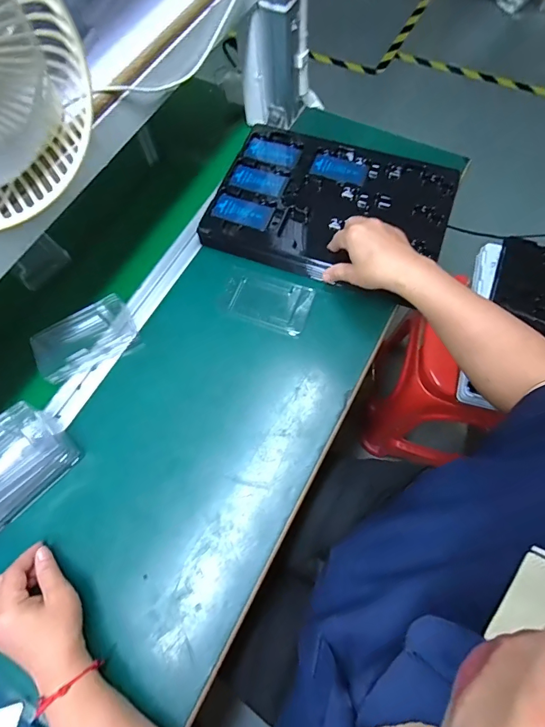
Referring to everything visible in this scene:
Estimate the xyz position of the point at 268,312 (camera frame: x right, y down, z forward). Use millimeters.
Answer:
(-6, -71, 535)

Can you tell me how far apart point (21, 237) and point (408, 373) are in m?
0.742

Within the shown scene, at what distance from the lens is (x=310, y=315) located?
1.745 ft

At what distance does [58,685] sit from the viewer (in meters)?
0.348

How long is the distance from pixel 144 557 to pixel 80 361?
25.8cm

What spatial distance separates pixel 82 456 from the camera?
18.53 inches

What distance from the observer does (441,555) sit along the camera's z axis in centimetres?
22.8

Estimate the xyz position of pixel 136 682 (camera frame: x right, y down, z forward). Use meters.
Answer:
(-0.137, 0.321, 0.387)

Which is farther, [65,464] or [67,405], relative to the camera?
[67,405]

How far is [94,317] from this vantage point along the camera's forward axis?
522 mm

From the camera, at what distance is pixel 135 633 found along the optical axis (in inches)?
15.80

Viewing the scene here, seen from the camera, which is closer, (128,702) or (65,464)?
(128,702)

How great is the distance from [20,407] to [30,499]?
0.107 meters

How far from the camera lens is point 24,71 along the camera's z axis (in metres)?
0.285

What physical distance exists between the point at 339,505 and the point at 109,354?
1.243 ft

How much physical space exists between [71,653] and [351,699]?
0.286 m

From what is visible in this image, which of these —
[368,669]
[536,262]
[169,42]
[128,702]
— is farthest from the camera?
[536,262]

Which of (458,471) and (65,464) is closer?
(458,471)

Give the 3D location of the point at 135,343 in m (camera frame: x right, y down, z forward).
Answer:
(-0.186, -0.028, 0.521)

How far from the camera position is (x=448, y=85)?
1754mm

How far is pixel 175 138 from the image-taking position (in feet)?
2.908

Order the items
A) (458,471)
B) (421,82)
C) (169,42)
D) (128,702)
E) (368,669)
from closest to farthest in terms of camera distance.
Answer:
(368,669) < (458,471) < (128,702) < (169,42) < (421,82)

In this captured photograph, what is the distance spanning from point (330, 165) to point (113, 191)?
0.569m
